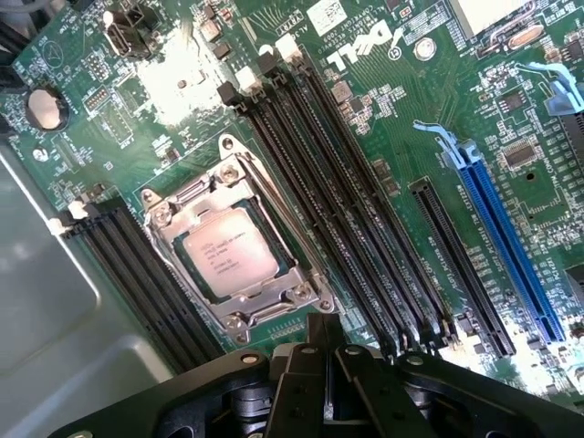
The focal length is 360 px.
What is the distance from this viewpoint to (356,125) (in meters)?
0.153

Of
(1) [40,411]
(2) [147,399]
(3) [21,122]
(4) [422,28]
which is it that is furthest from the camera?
(3) [21,122]

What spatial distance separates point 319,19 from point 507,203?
10.8cm

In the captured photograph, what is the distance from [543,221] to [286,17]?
0.136 m

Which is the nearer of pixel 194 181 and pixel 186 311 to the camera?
pixel 194 181

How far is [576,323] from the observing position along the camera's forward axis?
15.8 centimetres

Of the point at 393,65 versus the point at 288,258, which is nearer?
the point at 393,65

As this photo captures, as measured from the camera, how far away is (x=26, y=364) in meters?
0.167

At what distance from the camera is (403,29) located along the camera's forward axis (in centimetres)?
13.8

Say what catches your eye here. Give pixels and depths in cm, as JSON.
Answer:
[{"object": "silver cpu cover", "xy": [188, 212], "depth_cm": 18.0}, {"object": "thin metal lever", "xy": [286, 222], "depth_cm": 17.4}]

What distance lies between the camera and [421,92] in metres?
0.144

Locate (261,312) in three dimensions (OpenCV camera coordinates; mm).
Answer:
(-16, 47, 190)

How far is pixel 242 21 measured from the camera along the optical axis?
0.152 meters

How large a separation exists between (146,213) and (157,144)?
37 mm

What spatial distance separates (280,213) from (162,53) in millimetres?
92

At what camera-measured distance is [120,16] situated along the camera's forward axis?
155 mm

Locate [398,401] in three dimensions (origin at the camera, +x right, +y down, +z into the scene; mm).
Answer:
(24, 40, 79)

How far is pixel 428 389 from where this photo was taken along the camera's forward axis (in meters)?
0.094
